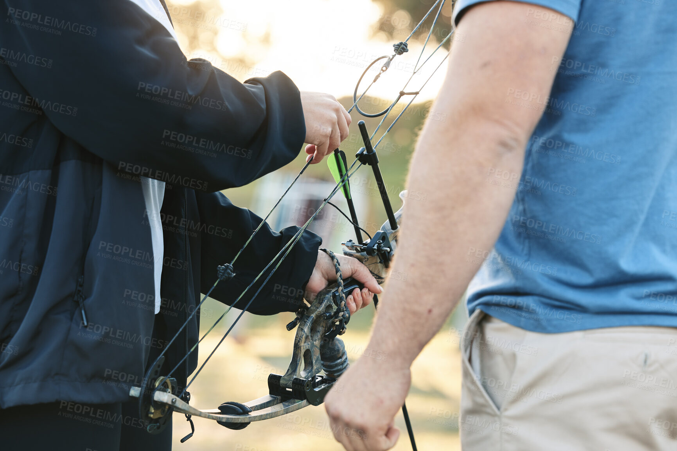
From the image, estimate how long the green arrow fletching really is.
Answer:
Around 0.09 m
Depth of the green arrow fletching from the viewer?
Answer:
Around 1.45 m
